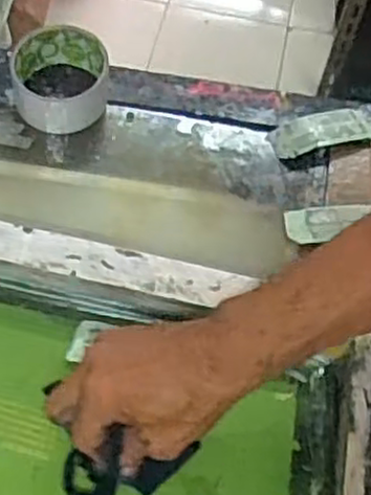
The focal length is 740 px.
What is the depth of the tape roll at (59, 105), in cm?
64.2
